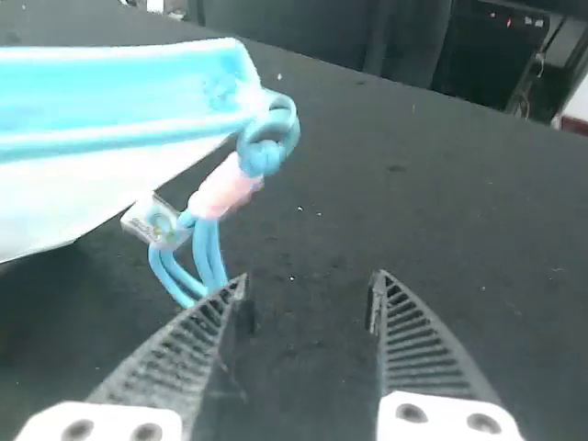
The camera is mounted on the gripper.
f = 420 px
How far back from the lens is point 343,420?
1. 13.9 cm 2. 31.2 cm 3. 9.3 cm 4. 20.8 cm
4. 20.8 cm

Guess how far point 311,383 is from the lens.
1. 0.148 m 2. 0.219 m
2. 0.219 m

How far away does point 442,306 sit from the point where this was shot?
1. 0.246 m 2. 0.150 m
1. 0.246 m

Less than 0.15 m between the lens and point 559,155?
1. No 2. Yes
1. No

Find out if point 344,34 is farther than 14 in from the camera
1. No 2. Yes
2. Yes

